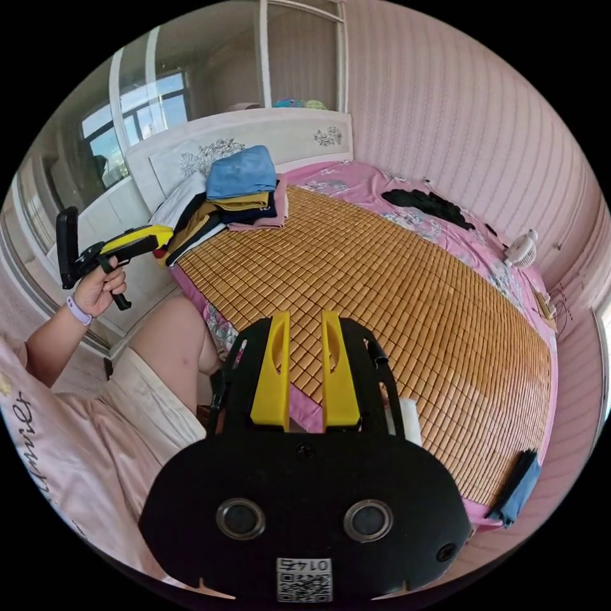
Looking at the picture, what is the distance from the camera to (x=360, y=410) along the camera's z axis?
0.199 feet

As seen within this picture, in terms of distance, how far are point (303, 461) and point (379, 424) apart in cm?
3.1

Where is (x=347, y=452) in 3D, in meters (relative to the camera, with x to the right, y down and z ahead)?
(0.012, 0.042, 0.043)

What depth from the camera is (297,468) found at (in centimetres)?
3.9

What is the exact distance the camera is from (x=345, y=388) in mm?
69

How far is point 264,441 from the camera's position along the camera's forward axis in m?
0.05

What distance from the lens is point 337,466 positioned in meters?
0.04

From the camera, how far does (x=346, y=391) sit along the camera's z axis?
0.220 ft

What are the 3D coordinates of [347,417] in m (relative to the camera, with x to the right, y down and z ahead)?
(0.015, 0.039, 0.058)

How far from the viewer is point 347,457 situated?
4.2 centimetres

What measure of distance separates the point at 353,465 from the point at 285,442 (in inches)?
0.86

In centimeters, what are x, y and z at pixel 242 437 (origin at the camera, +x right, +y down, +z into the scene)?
(-2.1, 4.0, 4.7)

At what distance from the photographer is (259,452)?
0.04m

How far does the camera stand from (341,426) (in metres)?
0.06
